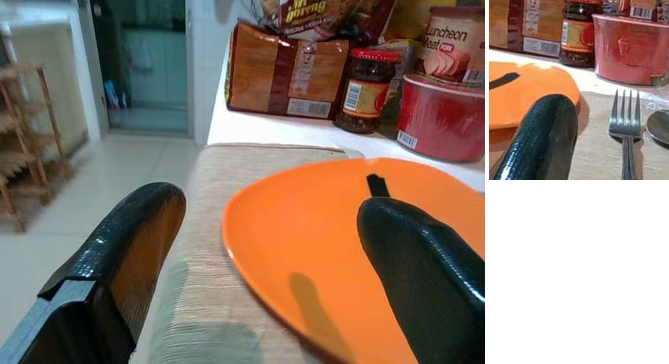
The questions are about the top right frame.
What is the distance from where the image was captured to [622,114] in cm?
27.7

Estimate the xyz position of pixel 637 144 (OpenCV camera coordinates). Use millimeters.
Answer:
(44, 41, 246)

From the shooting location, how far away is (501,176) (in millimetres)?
65

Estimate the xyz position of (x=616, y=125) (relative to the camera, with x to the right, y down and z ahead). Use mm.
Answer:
(30, 28, 265)

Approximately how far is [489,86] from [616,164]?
177mm

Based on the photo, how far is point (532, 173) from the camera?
0.212ft

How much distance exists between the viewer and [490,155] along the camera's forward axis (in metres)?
0.211

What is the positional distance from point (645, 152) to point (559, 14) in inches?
15.58

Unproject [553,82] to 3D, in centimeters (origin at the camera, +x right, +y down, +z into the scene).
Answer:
(-2.5, -0.7, 35.0)

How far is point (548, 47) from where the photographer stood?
0.602 meters

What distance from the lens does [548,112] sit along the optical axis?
0.089 m

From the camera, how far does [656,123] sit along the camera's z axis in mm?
271

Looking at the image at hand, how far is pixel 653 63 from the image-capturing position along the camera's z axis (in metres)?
0.441

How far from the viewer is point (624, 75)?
44.9 cm

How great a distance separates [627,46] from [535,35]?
0.220 meters

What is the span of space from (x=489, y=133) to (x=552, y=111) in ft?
0.526
